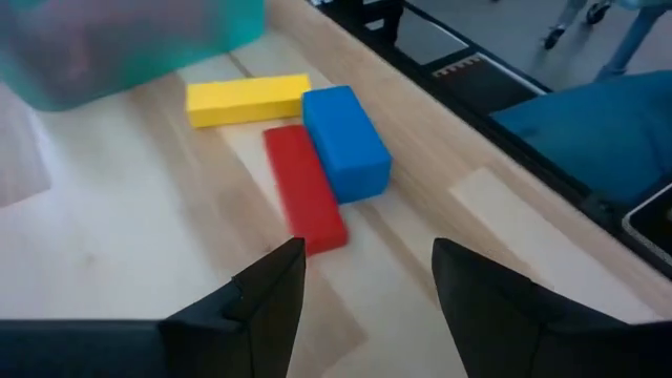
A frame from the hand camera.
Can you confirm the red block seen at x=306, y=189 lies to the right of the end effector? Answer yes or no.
no
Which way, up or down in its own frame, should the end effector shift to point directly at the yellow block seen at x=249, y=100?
It's up in the gripper's frame.
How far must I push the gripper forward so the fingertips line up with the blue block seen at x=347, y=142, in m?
Looks like 0.073 meters.
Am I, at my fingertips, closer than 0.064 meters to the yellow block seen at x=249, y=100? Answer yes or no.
no
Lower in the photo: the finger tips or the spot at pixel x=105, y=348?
The spot at pixel x=105, y=348 is lower in the photo.
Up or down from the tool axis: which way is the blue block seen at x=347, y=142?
You'd move up.
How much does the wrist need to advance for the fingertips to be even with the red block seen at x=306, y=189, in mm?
Approx. 63 millimeters.
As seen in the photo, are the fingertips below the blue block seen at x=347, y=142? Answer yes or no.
Yes.
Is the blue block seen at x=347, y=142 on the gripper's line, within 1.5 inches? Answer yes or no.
yes
